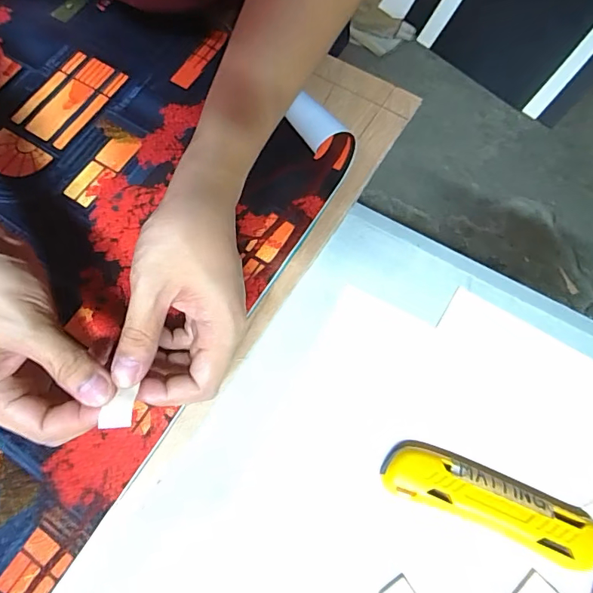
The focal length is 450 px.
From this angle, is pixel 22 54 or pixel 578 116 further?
pixel 578 116

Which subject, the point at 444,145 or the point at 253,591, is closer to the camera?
the point at 253,591

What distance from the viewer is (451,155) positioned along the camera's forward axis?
1.28 metres

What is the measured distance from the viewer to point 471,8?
4.390ft

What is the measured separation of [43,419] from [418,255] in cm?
28.4

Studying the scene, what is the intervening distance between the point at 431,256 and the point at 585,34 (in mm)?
1223

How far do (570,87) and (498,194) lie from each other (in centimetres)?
35.3

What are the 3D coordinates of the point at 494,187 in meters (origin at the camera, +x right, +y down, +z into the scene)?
(0.523, -0.293, 1.248)

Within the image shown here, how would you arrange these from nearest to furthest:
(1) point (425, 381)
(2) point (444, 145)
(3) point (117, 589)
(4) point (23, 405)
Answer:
(4) point (23, 405)
(3) point (117, 589)
(1) point (425, 381)
(2) point (444, 145)

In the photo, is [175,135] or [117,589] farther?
[175,135]

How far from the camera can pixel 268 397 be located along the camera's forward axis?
1.056 ft

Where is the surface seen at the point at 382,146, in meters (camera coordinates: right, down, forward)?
(0.071, -0.128, 0.390)

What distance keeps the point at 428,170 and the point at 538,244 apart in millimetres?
338

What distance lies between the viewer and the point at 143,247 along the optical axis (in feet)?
0.80

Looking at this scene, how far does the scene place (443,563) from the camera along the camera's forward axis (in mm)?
293

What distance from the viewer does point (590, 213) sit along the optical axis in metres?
1.23

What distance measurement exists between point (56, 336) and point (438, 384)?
25.5 centimetres

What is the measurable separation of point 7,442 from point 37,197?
0.20m

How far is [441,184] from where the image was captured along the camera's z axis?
124.1 centimetres

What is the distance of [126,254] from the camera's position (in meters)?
0.34

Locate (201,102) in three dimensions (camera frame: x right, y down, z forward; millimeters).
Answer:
(-87, -175, 396)

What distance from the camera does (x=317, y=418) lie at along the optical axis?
322 millimetres

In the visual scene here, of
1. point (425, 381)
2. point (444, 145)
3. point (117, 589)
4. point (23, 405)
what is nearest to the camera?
point (23, 405)
